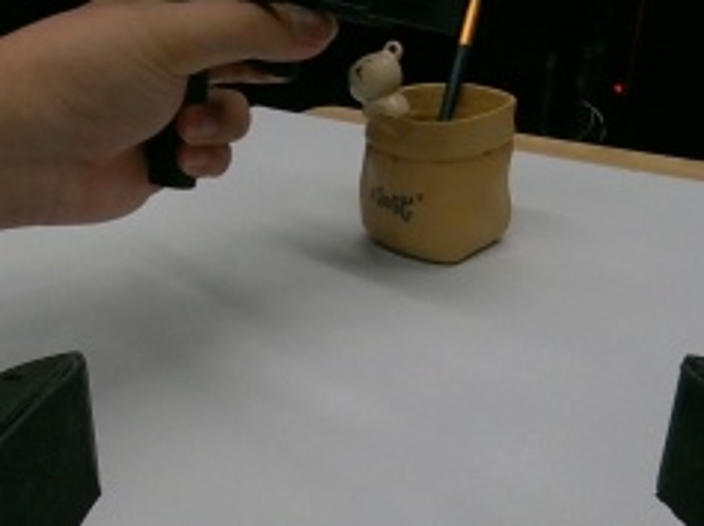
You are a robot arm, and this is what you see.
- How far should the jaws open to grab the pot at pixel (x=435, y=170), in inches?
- 3.0 in.
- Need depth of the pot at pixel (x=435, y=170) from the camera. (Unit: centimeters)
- 32.1 cm.
